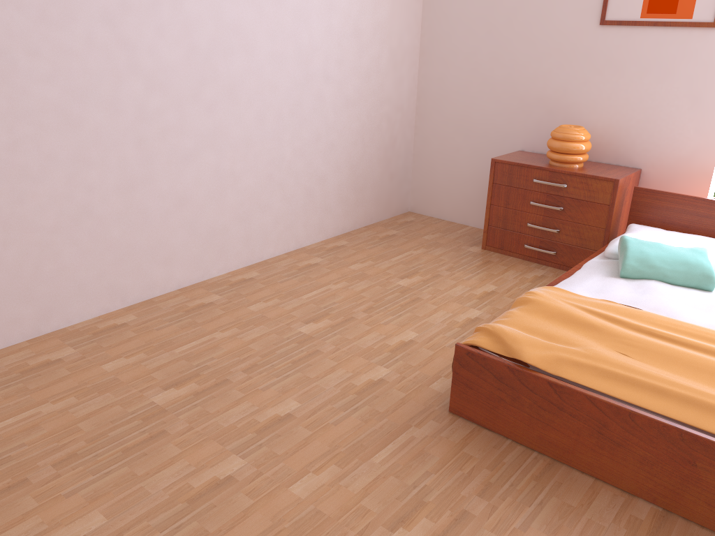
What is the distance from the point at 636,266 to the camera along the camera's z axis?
114 inches

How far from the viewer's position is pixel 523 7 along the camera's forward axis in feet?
13.2

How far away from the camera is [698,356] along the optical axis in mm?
2164

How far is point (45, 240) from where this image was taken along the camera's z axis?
277 cm

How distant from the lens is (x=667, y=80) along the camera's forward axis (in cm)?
360

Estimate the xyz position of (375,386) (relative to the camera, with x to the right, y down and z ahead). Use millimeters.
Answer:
(73, 488, 2555)

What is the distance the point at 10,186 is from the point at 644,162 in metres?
3.44

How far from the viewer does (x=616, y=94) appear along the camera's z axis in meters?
3.79

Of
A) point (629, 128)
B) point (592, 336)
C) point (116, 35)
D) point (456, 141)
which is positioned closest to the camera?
point (592, 336)

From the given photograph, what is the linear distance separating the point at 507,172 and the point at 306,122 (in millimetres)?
1316

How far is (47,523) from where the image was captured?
1.81 metres

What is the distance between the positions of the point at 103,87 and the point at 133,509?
1.87 m

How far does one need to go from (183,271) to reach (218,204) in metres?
0.42

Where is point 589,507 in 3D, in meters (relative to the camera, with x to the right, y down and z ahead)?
(0.73, 0.75, 1.94)

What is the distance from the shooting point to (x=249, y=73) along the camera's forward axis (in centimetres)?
342

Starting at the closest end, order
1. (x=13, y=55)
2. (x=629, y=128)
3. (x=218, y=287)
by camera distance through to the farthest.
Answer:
(x=13, y=55), (x=218, y=287), (x=629, y=128)

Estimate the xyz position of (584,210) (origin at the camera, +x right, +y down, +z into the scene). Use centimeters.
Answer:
(135, -34, 370)

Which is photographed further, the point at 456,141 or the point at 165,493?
the point at 456,141

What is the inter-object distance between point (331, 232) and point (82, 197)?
1828 millimetres

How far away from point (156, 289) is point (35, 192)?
2.70ft

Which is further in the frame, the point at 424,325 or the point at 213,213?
the point at 213,213

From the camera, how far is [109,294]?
310cm

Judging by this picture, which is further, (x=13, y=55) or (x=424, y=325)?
(x=424, y=325)
